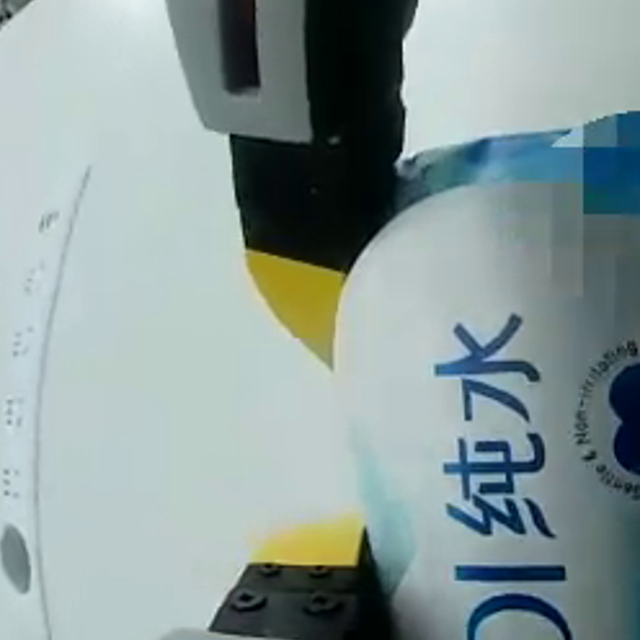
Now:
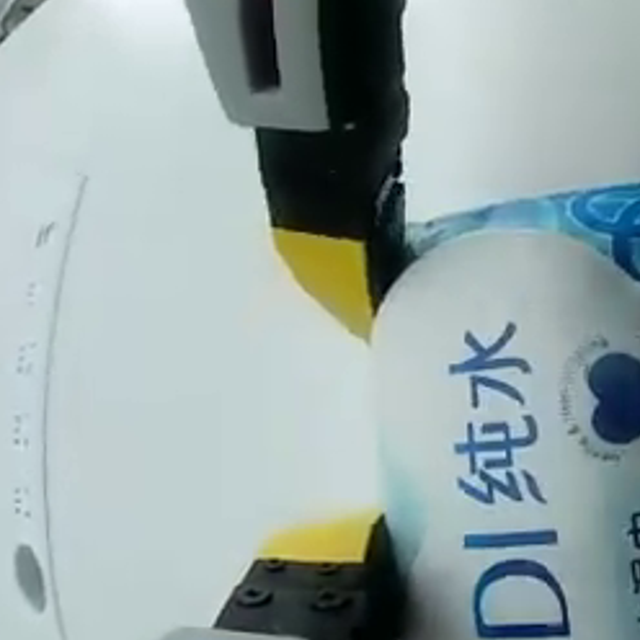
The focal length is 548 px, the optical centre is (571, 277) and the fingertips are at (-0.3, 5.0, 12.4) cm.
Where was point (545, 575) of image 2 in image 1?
[549, 611]
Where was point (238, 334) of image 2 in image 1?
[229, 345]
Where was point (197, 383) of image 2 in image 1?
[188, 390]
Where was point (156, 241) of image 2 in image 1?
[146, 243]
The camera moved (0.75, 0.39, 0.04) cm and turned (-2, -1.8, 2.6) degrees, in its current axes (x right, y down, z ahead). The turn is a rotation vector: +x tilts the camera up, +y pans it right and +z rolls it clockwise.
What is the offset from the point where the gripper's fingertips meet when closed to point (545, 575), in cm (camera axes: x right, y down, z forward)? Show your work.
Match in image 1: (549, 611)
Lens distortion: too large to triangulate
Depth: about 8.6 cm
Right of the camera: about -0.5 cm
Down from the camera: about 5.2 cm
Offset = (right, down, depth) - fingertips = (-0.5, 5.2, 8.6) - (-0.3, 5.0, 12.4) = (-0.2, 0.2, -3.8) cm
Would the fingertips close on that exact spot? maybe
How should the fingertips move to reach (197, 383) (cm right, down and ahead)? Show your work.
Match in image 1: (188, 390)
Lens distortion: large, but it has little effect on this depth
Without the rotation = (188, 390) rotated by (2, 1.8, -2.6) degrees = (221, 384)
Shift in x = 221 - 197 = 24 px
Pixels from centre = 221 - 571 = -350 px
Depth = (focal length * move right - pixels from centre * move ahead) / shift = (548 * 0.75 - (-350) * 0.04) / 24 = (411 - (-14)) / 24 = 425 / 24 = 17.7 cm
Right of the camera: about -14.8 cm
Down from the camera: about 4.2 cm
Offset = (right, down, depth) - fingertips = (-14.8, 4.2, 17.7) - (-0.3, 5.0, 12.4) = (-14.5, -0.8, 5.3) cm
Would the fingertips close on that exact spot? no
